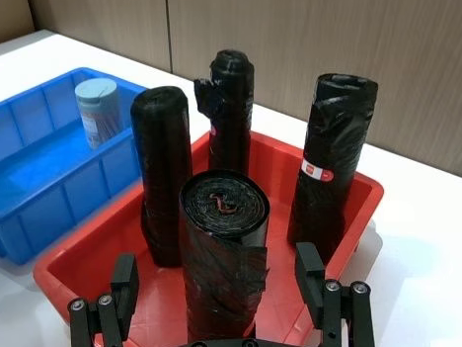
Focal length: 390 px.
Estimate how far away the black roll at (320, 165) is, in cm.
30.9
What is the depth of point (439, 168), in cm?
47.0
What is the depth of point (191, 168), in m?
0.308
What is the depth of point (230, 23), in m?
0.558
